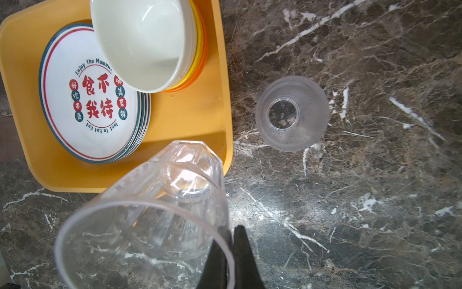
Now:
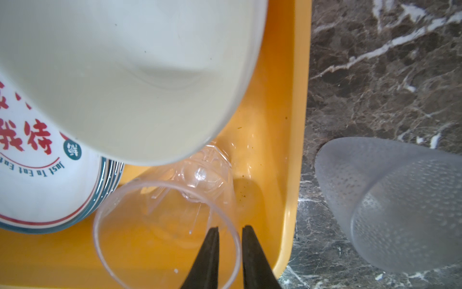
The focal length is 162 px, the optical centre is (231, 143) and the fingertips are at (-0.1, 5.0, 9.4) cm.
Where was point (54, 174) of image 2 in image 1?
[112, 130]
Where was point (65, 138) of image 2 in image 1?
[119, 107]
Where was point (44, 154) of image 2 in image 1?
[108, 118]
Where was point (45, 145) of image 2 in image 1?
[109, 113]
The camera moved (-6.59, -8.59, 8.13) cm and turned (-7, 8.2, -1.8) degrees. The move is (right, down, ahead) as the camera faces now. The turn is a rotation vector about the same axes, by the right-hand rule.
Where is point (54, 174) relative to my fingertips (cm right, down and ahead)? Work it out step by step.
Match in image 1: (112, 130)
Lens distortion: small
Without the rotation = (112, 130) rotated by (7, -8.2, 1.8) degrees = (70, 102)
Shift in y = 102 - 174 = -72 px
Pixels from centre = 102 - 143 = -41 px
Depth = (focal length * move down - pixels from centre * move ahead) / shift = (162 * (-8.59) - (-41) * 8.13) / (-72) = (-1391.58 - (-333.33)) / (-72) = -1058.25 / (-72) = 14.7 cm
Right of the camera: about -16.1 cm
Down from the camera: about 2.6 cm
From the fingertips = (right, down, depth) - fingertips = (-16.1, 2.6, 14.7) - (-0.1, 5.0, 9.4) = (-16.0, -2.4, 5.3) cm
Between the fingers? no
